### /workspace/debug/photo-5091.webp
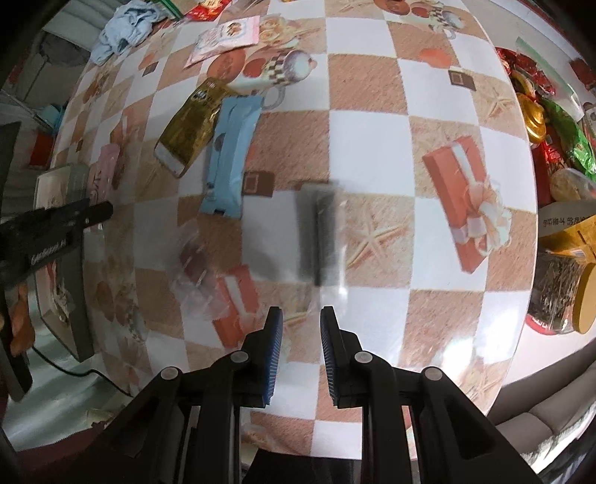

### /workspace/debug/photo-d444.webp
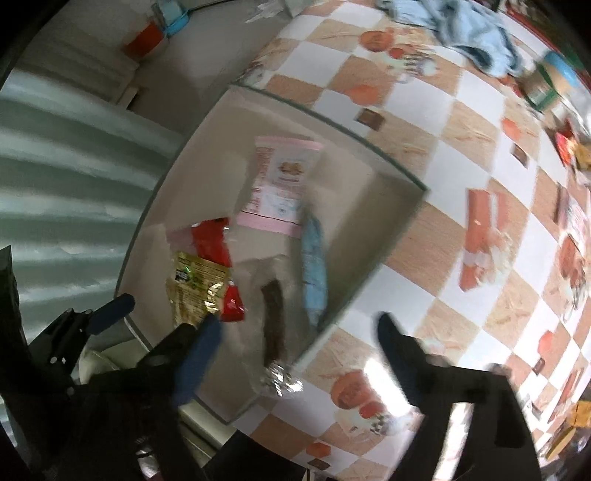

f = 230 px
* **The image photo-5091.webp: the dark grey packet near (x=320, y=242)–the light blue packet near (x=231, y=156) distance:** 7.6 centimetres
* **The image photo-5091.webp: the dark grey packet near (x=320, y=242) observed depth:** 13.6 centimetres
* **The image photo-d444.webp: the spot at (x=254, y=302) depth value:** 18.1 centimetres
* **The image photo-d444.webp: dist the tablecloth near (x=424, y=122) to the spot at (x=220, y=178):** 18.6 centimetres
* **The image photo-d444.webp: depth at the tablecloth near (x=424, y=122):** 14.9 centimetres
